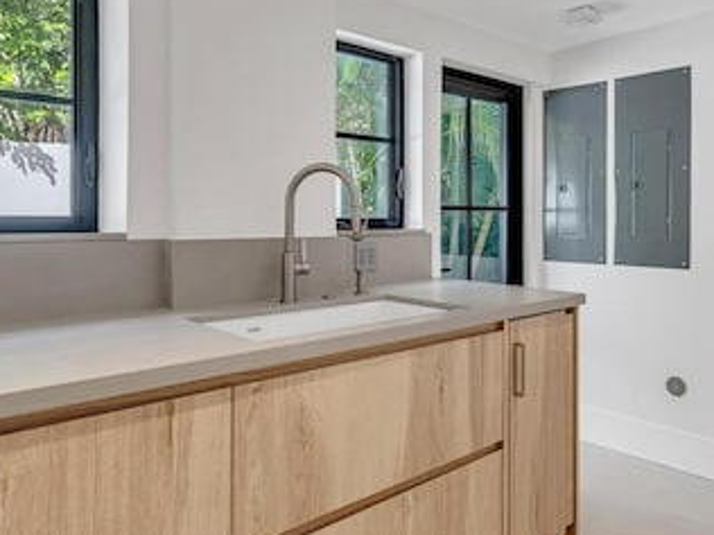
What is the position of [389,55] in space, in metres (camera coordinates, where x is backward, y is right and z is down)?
(-2.71, 0.16, -0.99)

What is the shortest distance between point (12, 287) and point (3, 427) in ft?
2.40

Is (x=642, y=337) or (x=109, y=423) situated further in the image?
(x=642, y=337)

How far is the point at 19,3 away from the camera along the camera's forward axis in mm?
1784

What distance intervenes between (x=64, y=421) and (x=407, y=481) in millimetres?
879

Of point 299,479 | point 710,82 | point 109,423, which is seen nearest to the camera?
point 109,423

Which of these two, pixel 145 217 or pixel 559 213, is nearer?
pixel 145 217

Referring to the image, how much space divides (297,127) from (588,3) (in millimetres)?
1474

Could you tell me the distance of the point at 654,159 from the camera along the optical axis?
289 centimetres

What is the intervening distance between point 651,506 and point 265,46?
7.87 ft

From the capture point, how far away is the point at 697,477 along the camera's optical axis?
280 centimetres

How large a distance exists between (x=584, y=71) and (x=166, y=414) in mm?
2914

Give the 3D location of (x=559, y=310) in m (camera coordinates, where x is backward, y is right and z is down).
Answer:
(-2.04, 0.70, 0.14)

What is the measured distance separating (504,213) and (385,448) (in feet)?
7.09

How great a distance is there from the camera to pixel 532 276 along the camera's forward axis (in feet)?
11.3

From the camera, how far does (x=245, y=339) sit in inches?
56.5

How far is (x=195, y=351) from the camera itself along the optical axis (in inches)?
52.2

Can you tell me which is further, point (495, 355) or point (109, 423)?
point (495, 355)

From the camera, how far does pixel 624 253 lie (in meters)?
3.07

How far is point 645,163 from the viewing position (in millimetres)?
2937

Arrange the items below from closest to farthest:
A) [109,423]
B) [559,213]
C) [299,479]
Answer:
[109,423]
[299,479]
[559,213]

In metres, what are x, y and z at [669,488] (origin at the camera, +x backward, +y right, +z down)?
(-2.70, 1.42, 0.99)

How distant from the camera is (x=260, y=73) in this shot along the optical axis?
6.59ft
